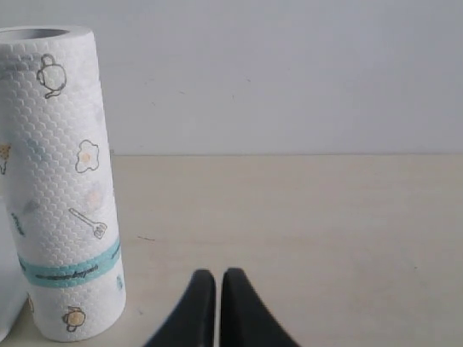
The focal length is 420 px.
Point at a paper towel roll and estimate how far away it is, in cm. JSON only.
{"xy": [34, 74], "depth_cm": 26.5}
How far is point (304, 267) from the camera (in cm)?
44.8
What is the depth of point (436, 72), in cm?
63.1
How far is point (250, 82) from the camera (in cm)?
64.8
